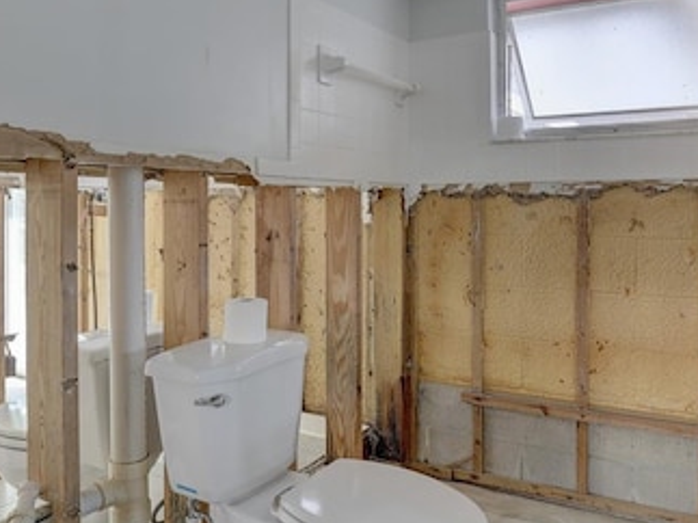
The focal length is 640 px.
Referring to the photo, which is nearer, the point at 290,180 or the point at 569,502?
the point at 290,180

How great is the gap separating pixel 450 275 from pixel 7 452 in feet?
6.14

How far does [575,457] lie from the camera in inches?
109

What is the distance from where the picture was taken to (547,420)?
2814mm

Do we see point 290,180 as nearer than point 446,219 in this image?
Yes

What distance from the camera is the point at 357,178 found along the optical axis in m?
2.59

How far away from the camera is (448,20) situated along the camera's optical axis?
279 centimetres

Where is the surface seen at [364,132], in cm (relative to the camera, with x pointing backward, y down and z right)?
(-263, -55, 6)

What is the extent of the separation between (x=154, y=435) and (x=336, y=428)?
1.04m

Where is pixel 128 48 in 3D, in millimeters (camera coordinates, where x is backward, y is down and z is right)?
(-1557, -543, -559)

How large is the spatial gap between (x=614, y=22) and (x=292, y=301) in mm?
1730

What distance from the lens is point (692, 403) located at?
257 centimetres

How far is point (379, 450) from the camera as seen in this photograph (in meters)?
3.10

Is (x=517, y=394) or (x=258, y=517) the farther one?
(x=517, y=394)

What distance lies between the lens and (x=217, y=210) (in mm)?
4023

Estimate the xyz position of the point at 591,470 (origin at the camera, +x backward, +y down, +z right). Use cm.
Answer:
(-276, 85, 100)

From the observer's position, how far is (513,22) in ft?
8.94

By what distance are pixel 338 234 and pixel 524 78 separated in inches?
42.3

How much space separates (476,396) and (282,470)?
4.13ft

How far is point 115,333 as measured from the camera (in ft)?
5.95

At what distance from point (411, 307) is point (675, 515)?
1.31 metres

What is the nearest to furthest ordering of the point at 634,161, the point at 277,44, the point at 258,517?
the point at 258,517 → the point at 277,44 → the point at 634,161

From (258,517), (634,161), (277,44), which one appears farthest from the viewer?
(634,161)
